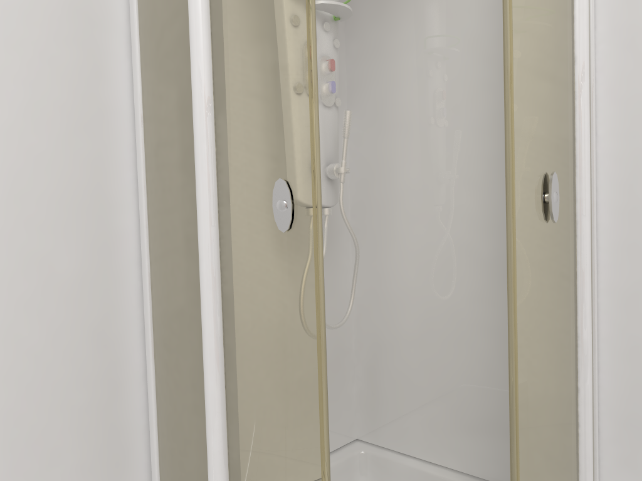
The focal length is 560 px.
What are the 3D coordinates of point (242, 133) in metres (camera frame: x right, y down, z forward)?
(-0.16, -0.22, 1.15)

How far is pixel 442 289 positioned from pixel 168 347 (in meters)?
0.91

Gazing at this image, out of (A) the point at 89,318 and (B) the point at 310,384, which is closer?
(B) the point at 310,384

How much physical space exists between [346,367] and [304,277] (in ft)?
3.37

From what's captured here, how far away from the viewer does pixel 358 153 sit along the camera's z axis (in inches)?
80.0

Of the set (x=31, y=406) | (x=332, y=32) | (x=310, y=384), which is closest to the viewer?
(x=310, y=384)

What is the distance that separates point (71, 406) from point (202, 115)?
0.77m

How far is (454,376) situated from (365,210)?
0.65 m

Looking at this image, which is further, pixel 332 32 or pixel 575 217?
pixel 332 32

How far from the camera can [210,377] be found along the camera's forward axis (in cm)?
120

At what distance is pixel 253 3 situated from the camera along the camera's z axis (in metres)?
1.12

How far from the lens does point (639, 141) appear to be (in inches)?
56.4

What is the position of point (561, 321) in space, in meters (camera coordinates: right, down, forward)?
(0.54, 0.18, 1.25)

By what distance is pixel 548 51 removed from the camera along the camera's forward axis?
1.19 meters

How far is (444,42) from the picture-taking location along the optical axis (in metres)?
1.77

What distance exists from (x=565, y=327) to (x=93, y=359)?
1129 mm

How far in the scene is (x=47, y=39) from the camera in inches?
50.8

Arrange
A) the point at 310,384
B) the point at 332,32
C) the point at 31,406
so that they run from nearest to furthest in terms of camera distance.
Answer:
the point at 310,384, the point at 31,406, the point at 332,32

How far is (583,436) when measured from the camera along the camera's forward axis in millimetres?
1320

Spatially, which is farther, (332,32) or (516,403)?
(332,32)

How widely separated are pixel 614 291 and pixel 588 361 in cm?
28

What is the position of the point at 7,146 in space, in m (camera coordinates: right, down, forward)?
(-0.69, -0.21, 1.23)

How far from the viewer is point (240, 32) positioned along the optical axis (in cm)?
114
